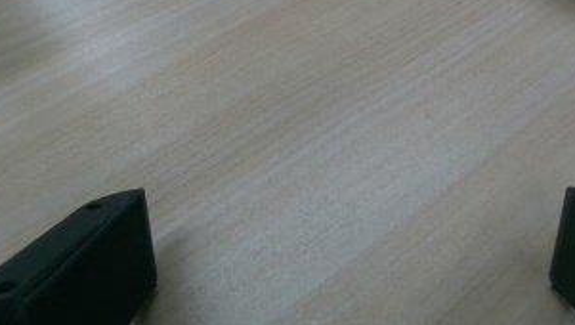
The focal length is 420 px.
Input: distance camera point (155,310)
Output: Point (155,310) has a depth from the camera of 0.098 m.
Input: From where the camera is, is point (392,109) the more distant one compared to point (58,8)? Write 1 for yes and 0 for no.
Output: 0
Input: Tell me whether point (46,119) is closer to the camera than point (467,205). Write 1 for yes and 0 for no.
Output: 0
Input: How far apart, point to point, are point (88,111) and point (58,8)?
Output: Measured in 3D, the distance from point (88,111) to point (58,8) is 0.048 m.
